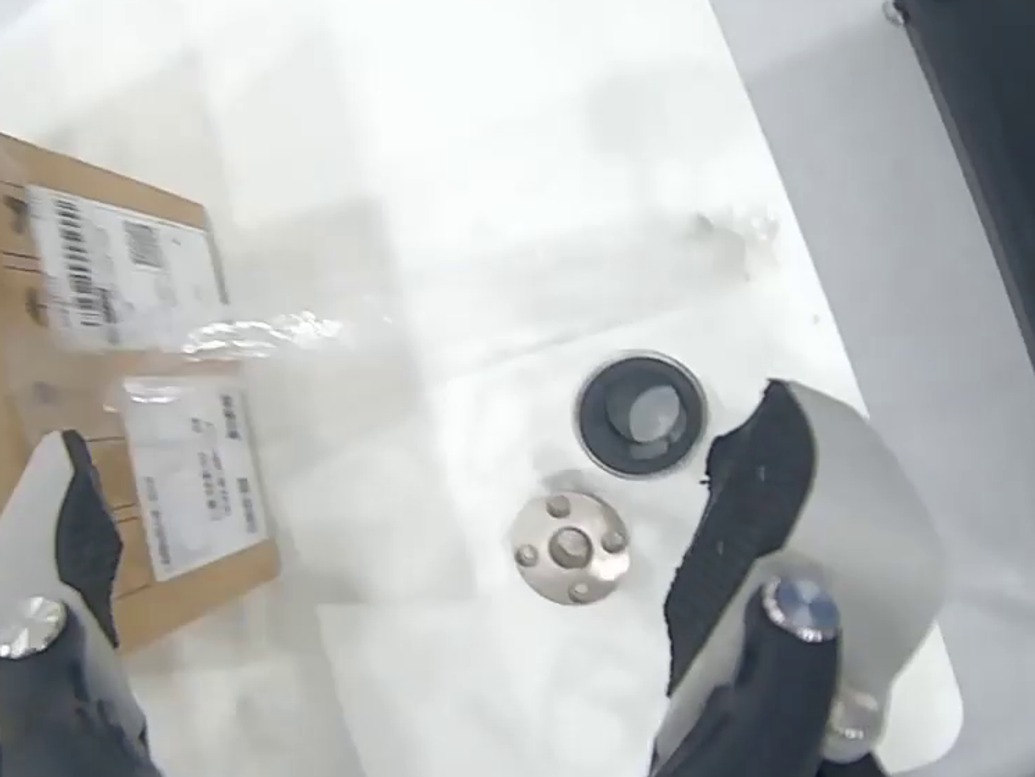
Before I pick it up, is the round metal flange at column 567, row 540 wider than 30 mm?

yes

